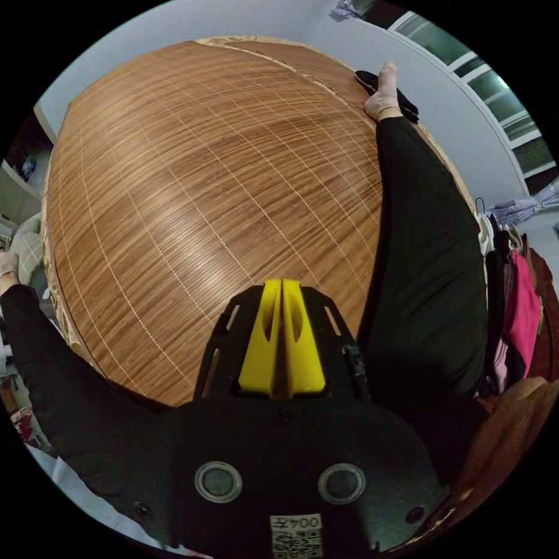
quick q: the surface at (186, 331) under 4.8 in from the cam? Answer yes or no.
no
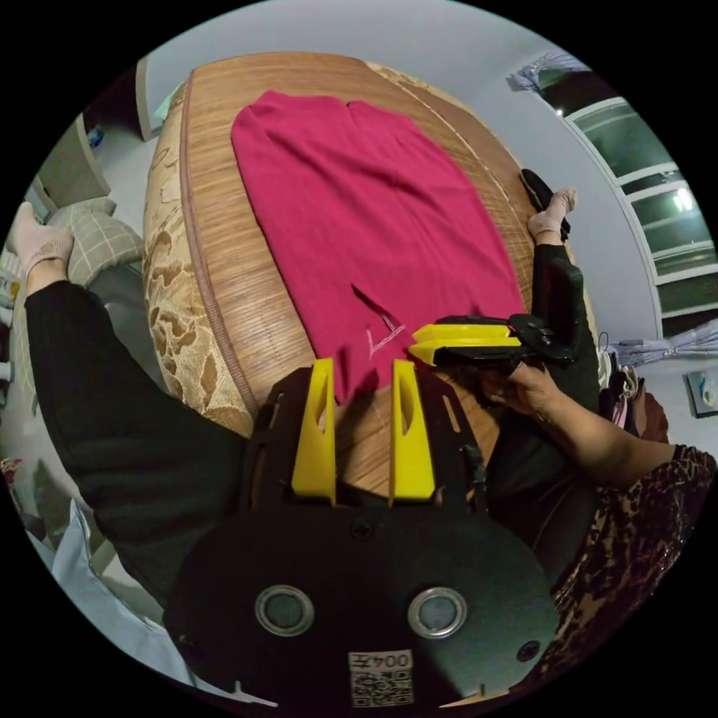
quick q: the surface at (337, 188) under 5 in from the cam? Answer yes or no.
no
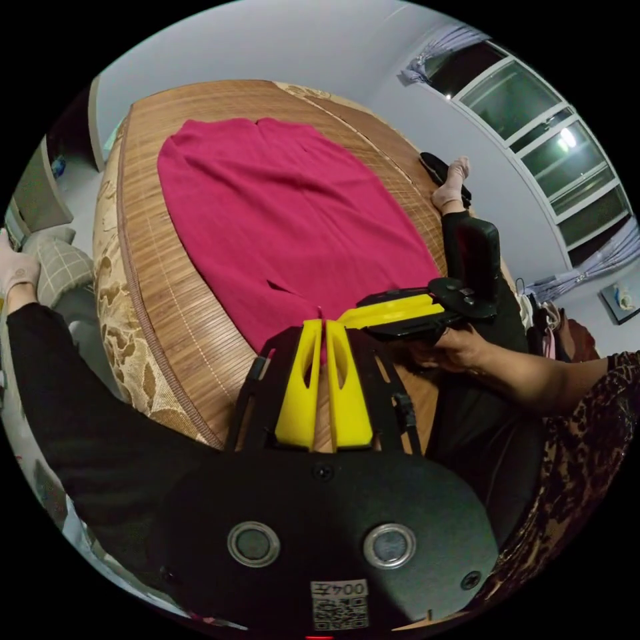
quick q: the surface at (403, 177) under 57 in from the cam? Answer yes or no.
yes
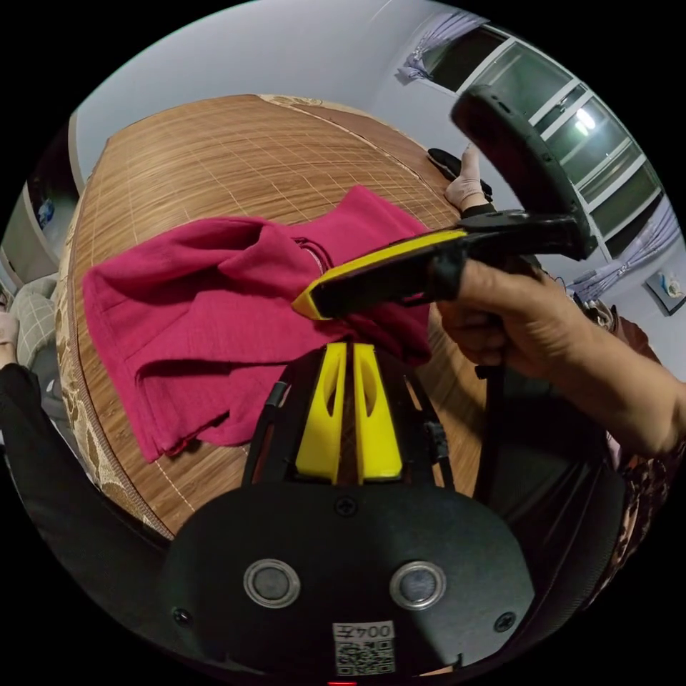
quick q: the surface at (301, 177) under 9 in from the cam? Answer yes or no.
no
